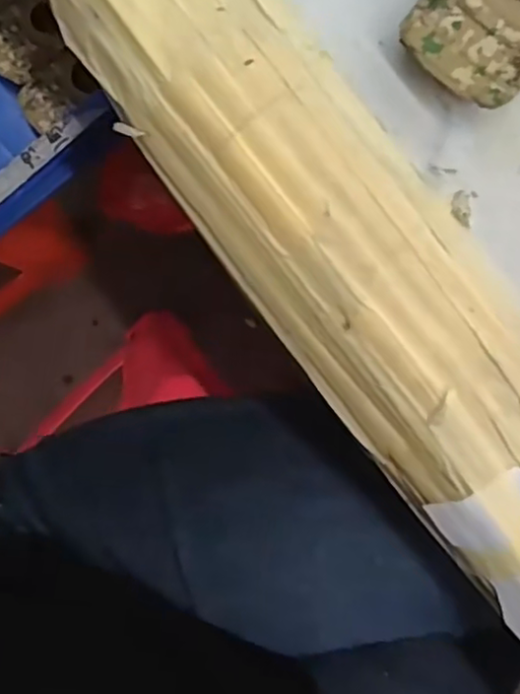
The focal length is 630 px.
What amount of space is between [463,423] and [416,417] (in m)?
0.017

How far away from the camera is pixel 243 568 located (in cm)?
35.3

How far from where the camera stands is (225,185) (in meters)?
0.239

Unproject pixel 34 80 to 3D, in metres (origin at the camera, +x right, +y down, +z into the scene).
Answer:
(-0.157, -0.185, 0.408)

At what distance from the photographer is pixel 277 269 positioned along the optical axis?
0.246 meters

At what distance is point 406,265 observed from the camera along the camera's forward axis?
0.799 ft

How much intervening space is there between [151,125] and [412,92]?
0.347 feet

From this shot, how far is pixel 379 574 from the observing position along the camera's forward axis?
1.168 feet

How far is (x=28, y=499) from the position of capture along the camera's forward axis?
1.266 feet

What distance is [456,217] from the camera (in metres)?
0.254

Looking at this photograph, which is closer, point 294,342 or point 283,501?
point 294,342

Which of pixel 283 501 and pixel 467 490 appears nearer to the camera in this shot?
pixel 467 490

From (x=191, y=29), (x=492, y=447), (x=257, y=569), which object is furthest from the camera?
(x=257, y=569)

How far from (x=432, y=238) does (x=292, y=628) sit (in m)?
0.232

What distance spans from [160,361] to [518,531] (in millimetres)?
472

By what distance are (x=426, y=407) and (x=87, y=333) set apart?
0.820 m

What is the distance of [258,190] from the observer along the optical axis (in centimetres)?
23.6

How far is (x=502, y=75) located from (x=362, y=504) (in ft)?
0.709

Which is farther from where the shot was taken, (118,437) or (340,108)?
(118,437)

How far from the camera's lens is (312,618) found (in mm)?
369

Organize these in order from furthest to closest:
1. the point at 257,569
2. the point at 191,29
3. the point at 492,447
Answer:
the point at 257,569
the point at 492,447
the point at 191,29

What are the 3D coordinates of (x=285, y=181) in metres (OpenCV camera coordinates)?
(0.010, -0.062, 0.235)

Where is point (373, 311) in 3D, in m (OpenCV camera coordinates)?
(0.042, -0.014, 0.243)
